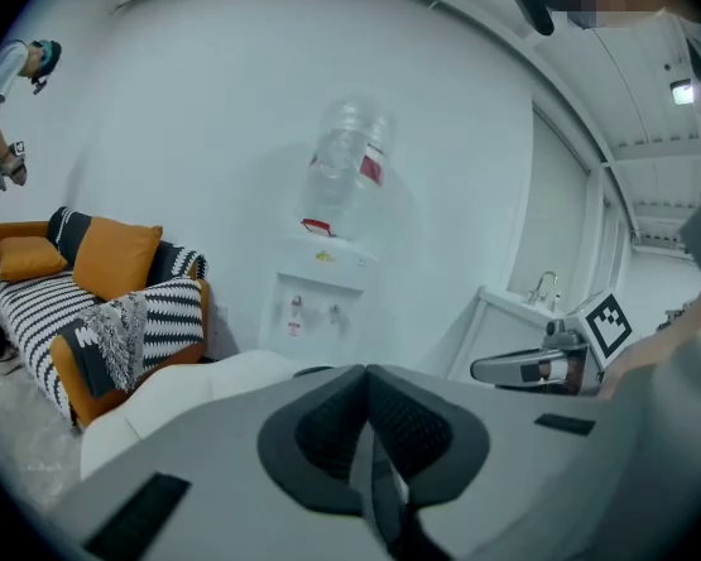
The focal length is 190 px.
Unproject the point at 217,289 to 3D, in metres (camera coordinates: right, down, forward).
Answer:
(-0.615, 0.051, 0.800)

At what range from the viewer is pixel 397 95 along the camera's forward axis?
0.67 metres

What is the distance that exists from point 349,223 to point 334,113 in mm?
347

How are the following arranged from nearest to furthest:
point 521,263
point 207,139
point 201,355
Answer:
point 207,139 < point 201,355 < point 521,263

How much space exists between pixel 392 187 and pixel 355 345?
0.67 metres

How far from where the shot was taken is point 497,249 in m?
0.92

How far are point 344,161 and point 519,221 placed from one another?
1.17 m

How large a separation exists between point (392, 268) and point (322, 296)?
0.43m

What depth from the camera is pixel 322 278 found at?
51.2cm

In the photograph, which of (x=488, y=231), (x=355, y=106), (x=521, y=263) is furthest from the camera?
(x=521, y=263)

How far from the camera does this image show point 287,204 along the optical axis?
75.4 centimetres

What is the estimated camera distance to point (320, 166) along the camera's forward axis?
0.49 metres

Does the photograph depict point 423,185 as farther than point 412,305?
No

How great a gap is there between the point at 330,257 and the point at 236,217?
0.54 m

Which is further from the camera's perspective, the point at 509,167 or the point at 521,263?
the point at 521,263

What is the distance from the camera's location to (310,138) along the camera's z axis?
69.7cm

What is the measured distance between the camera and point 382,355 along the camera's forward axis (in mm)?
968

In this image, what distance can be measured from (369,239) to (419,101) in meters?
0.77

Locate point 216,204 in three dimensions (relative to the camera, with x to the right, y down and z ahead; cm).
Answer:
(-59.5, -32.6, 71.7)

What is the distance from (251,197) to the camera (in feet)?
2.40

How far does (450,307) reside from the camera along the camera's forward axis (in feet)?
3.15

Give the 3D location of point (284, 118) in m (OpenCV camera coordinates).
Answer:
(-0.305, -0.711, 0.662)

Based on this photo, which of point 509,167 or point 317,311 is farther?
point 509,167
